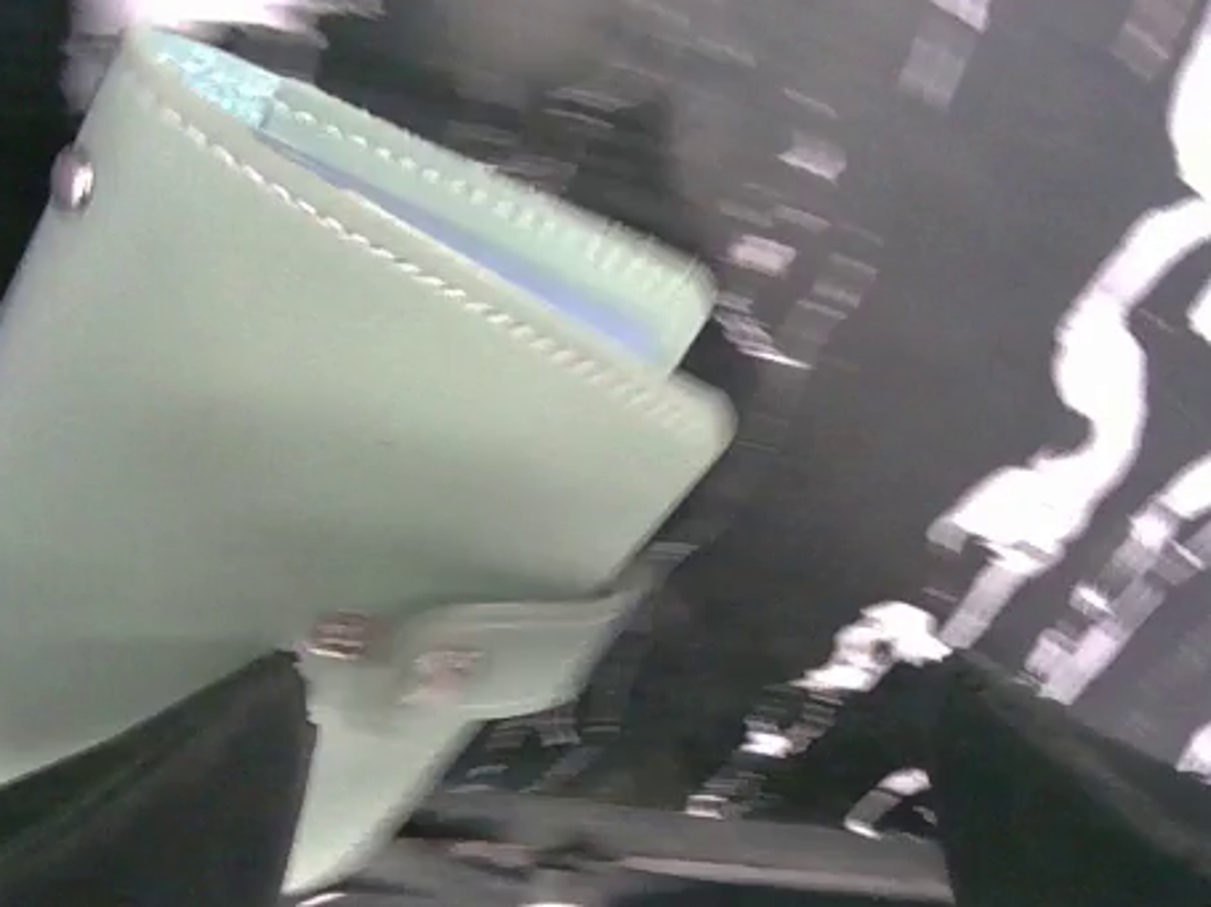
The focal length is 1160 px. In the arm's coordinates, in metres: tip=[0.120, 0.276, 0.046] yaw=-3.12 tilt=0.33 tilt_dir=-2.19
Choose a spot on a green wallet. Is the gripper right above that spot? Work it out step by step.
Green wallet: pixel (331, 434)
Spot straight below the gripper: (602, 636)
Gap right in the picture ≈ -0.030 m
Gap up in the picture ≈ 0.037 m
Picture right, in the arm's axes = (cos(yaw), sin(yaw)) = (cos(-3.12), sin(-3.12)) = (-1.000, -0.022)
Picture up, in the arm's axes = (-sin(yaw), cos(yaw)) = (0.022, -1.000)
Move = gap right · picture right + gap up · picture up = -0.030 · (-1.000, -0.022) + 0.037 · (0.022, -1.000) = (0.031, -0.036) m
Target = tip + move = (0.120, 0.276) + (0.031, -0.036) = (0.151, 0.240) m
Distance to move = √(0.031² + (-0.036)²) = 0.048 m
Lined up (within 0.02 m)? 0.048 ≥ 0.02, so no
